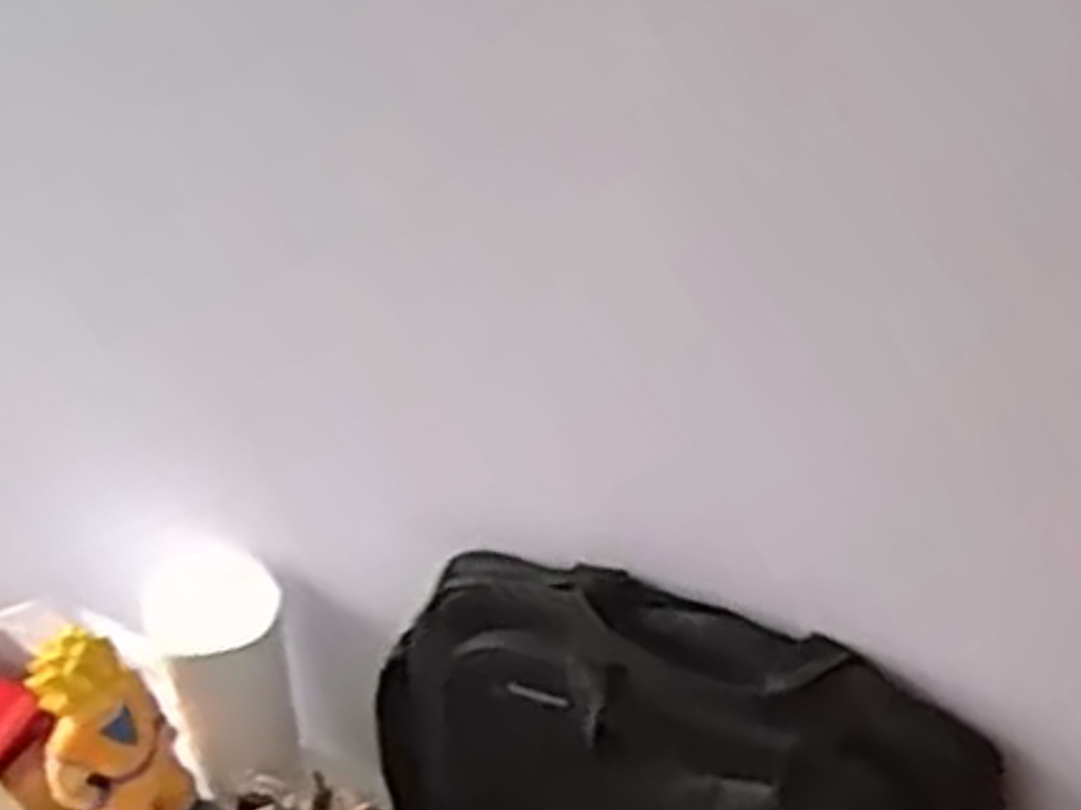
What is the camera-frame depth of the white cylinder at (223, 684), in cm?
104.9
